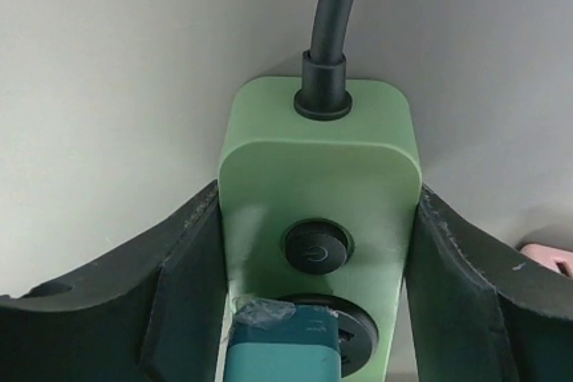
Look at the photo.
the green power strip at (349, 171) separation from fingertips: 4.0 centimetres
